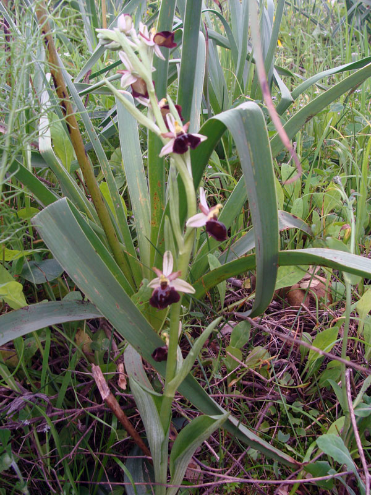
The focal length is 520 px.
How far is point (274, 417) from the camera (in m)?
0.317
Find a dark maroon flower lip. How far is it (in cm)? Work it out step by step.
Pixel: (164, 297)
Edge pixels: (149, 302), (177, 292)
Size in the image = sqrt((177 - 149)^2 + (302 - 292)^2) = 30 px
Actual size: about 1.3 cm
Depth = focal length * actual size / size in the image = 520 * 1.3 / 30 = 22.5 cm
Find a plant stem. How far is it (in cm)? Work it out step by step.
Pixel: (177, 305)
Edge pixels: (164, 428), (188, 151)
Size in the image = sqrt((188 - 164)^2 + (428 - 151)^2) = 278 px
Actual size: about 12.4 cm
Depth = focal length * actual size / size in the image = 520 * 12.4 / 278 = 23.2 cm
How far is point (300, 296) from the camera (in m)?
0.384
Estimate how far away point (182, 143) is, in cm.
21.6
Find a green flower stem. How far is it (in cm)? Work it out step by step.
Pixel: (78, 140)
Edge pixels: (38, 4), (130, 279)
Size in the image = sqrt((130 - 38)^2 + (279 - 4)^2) = 290 px
Actual size: about 17.4 cm
Depth = focal length * actual size / size in the image = 520 * 17.4 / 290 = 31.2 cm
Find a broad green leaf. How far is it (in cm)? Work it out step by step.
Pixel: (120, 304)
Edge pixels: (42, 211), (289, 464)
Size in the image = sqrt((289 - 42)^2 + (464 - 211)^2) = 354 px
Actual size: about 17.5 cm
Depth = focal length * actual size / size in the image = 520 * 17.5 / 354 = 25.7 cm
